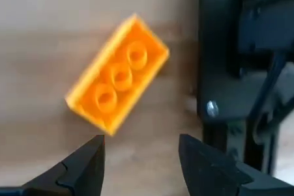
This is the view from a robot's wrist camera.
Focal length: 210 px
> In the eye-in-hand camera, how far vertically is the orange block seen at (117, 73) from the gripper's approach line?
29 millimeters up
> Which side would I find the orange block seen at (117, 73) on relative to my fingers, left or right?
Left
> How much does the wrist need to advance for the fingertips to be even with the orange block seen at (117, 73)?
31 millimeters
